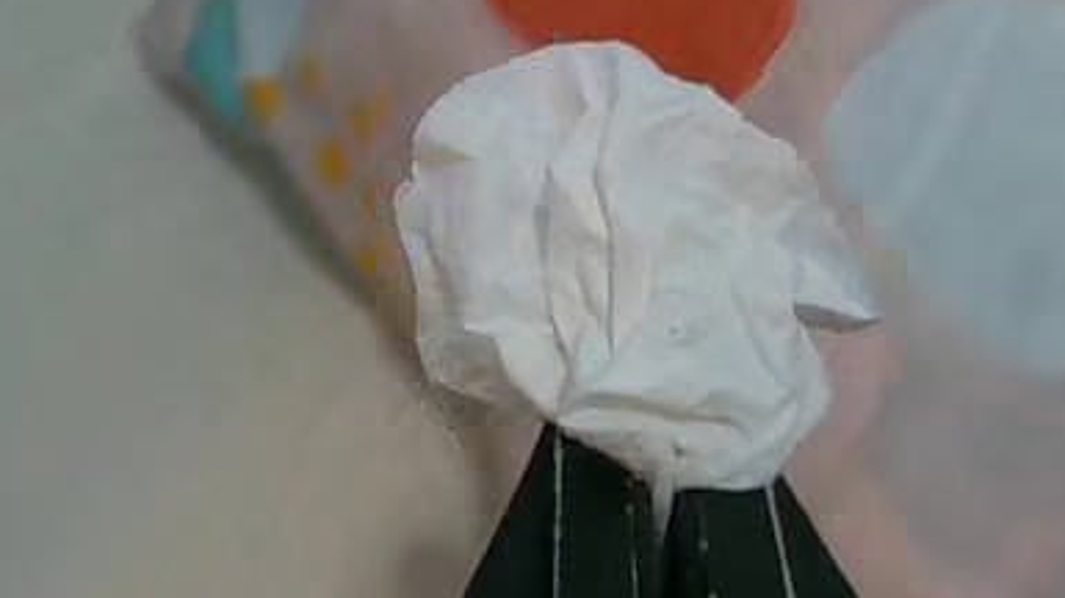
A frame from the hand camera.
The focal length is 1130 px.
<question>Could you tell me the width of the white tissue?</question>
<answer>4.3 centimetres</answer>
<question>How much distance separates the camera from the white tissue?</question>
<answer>9.8 centimetres</answer>
